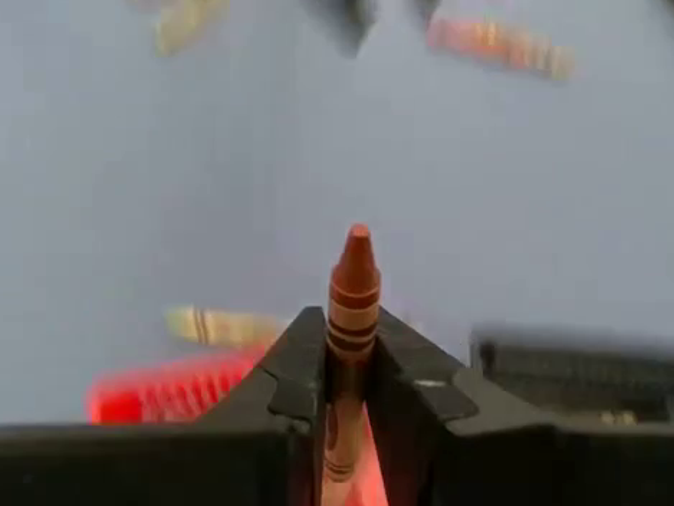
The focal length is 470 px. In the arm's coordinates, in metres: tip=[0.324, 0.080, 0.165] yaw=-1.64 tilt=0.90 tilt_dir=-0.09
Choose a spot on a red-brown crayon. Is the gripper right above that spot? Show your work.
Red-brown crayon: at (351, 324)
Spot straight below the gripper: (341, 338)
Error right in the picture ≈ -0.002 m
Error up in the picture ≈ -0.007 m (as if seen from straight overhead; perspective puts the point's pixel above the landing spot)
Picture right, in the arm's axes = (cos(yaw), sin(yaw)) = (cos(-1.64), sin(-1.64)) = (-0.069, -0.998)
Picture up, in the arm's axes = (-sin(yaw), cos(yaw)) = (0.998, -0.069)
Move = error right * picture right + error up * picture up = -0.002 * (-0.069, -0.998) + (-0.007) * (0.998, -0.069) = (-0.007, 0.002) m
New position = tip + move = (0.324, 0.080) + (-0.007, 0.002) = (0.317, 0.082) m
Length of the move = sqrt((-0.007)^2 + 0.002^2) = 0.007 m
Lined up (within 0.02 m)? 0.007 < 0.02, so yes
